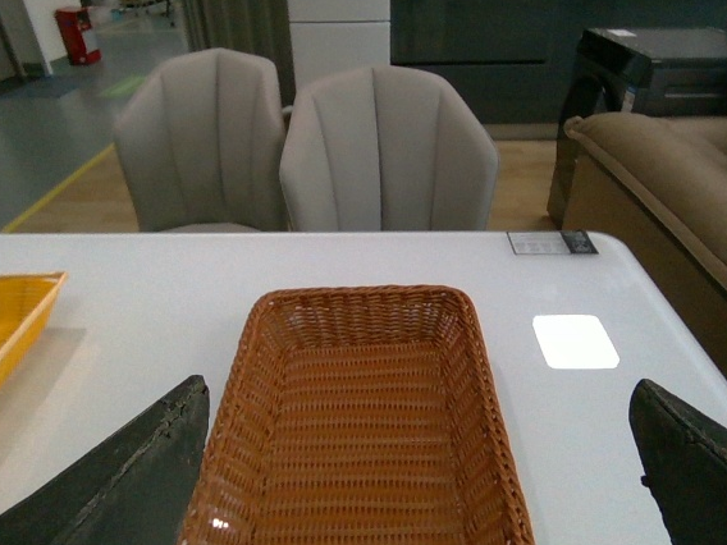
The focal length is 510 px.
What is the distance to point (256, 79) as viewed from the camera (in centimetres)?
127.8

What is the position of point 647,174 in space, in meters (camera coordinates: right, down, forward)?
(0.670, -0.231, 1.181)

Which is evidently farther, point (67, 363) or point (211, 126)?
point (211, 126)

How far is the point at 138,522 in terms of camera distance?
76 mm

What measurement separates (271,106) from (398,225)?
437 millimetres

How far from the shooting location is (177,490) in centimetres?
8.7

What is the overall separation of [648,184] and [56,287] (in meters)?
1.19

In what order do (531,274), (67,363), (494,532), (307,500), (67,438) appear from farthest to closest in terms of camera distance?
(531,274), (67,363), (67,438), (307,500), (494,532)

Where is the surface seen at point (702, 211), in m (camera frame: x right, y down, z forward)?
(0.683, -0.123, 1.003)

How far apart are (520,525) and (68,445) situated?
432mm

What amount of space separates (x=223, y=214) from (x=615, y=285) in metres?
1.10

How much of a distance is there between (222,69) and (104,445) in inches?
55.19

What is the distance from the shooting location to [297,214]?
3.489ft

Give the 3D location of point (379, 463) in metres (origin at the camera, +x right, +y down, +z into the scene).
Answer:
(0.014, 0.172, 0.455)

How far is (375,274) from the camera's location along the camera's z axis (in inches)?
29.29

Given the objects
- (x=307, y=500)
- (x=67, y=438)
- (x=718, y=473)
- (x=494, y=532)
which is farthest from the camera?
(x=67, y=438)

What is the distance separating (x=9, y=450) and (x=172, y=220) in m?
1.06

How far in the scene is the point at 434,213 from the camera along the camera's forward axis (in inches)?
47.03

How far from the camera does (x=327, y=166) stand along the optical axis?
44.23 inches

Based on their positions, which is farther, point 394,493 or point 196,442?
point 394,493

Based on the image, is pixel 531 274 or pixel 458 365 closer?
pixel 458 365

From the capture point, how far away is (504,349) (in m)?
0.59

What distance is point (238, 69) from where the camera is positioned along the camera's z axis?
1298 mm
